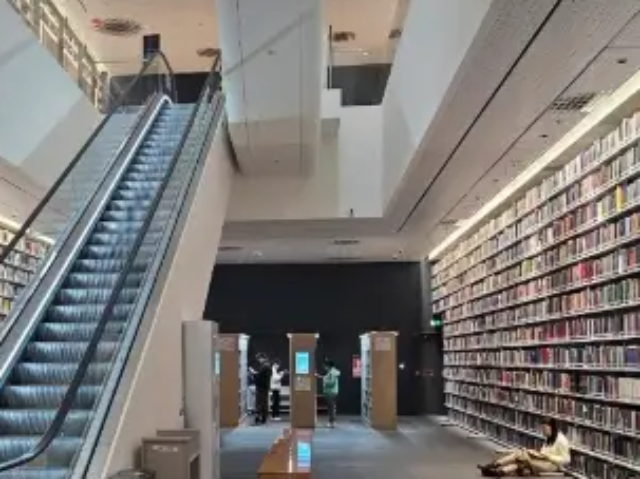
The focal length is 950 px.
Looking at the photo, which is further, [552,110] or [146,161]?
[146,161]

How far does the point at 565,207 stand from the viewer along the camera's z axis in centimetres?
1145

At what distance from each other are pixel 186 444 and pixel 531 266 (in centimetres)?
755

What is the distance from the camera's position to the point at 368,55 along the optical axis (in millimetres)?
19873

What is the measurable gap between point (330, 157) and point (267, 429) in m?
5.53

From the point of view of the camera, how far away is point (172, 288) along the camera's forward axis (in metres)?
8.54

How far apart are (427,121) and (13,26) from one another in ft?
15.9

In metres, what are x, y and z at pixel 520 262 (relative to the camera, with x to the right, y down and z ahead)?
(2.76, 0.34, 13.73)

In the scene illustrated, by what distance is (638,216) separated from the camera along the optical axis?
9049 mm

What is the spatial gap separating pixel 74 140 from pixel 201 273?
3855mm

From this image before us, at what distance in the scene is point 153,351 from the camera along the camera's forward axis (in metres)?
7.45

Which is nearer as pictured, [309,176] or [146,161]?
[146,161]

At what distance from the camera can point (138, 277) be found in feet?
27.8

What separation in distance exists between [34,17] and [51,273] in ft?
18.2

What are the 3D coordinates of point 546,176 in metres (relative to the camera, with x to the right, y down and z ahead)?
(2.89, -0.80, 12.90)

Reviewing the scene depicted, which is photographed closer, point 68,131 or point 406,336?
point 68,131

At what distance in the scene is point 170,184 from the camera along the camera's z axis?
403 inches

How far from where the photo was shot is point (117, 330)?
7293 millimetres

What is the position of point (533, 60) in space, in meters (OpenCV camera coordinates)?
(1.76, -1.49, 8.38)

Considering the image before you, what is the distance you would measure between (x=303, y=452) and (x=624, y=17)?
533 centimetres

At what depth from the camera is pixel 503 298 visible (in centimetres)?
1481

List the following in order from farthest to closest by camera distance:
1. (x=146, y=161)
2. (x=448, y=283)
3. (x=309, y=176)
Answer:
(x=448, y=283)
(x=309, y=176)
(x=146, y=161)

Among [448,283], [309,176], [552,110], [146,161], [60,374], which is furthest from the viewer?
[448,283]
